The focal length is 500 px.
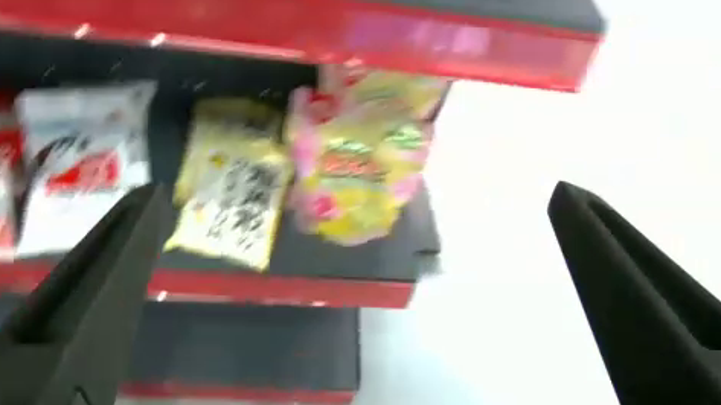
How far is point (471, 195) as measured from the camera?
140.0 centimetres

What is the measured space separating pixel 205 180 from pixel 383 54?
41.0 cm

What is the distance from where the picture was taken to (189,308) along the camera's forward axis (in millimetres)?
974

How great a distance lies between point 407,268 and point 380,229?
0.066 metres

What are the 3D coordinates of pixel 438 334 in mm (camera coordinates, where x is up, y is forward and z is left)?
(-304, 1167, -178)

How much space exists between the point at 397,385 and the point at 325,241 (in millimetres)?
538

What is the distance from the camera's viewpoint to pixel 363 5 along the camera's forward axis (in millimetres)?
300

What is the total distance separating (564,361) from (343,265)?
2.639 ft

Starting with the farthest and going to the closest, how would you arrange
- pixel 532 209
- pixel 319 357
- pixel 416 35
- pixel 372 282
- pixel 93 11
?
pixel 532 209 → pixel 319 357 → pixel 372 282 → pixel 416 35 → pixel 93 11

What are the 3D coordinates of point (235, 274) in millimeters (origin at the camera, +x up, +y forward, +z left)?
(-92, 627, 158)

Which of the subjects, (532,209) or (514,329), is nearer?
(514,329)

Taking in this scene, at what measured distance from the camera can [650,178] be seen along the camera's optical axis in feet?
5.259

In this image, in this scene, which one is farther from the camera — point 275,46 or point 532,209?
point 532,209

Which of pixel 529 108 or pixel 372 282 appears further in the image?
pixel 529 108

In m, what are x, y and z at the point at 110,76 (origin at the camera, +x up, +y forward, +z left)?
(0.184, 0.716, 0.365)

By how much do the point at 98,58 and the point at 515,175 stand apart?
1135 mm

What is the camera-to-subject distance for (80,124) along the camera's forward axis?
0.636m

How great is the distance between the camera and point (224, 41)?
29.5 centimetres

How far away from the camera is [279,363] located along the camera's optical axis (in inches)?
37.87

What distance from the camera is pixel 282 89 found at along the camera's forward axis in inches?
29.89

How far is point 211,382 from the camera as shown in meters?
0.918

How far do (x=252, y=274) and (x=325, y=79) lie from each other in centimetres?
25.8

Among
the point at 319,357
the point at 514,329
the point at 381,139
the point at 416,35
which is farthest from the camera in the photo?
the point at 514,329
